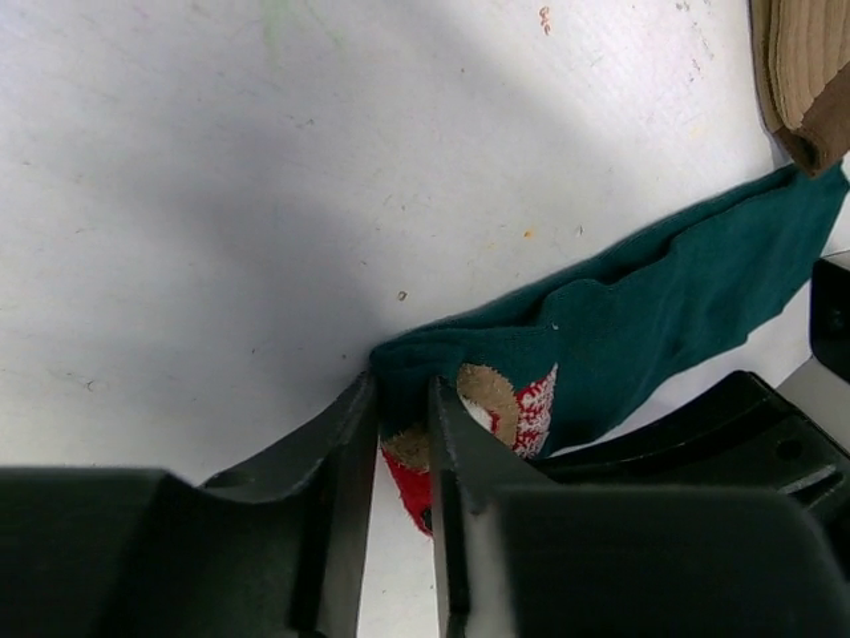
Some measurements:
(1) On which side of the dark teal fabric sock near (x=582, y=342), right or left as the camera sees it, should a brace go so it doesn't tip when the gripper pulls it sideways?
A) right
B) left
Solution: B
(2) Turn this photo 90° to the right: does the dark teal fabric sock near (x=582, y=342) end up above or below the brown sock near (x=801, y=36)?
A) above
B) below
Solution: A
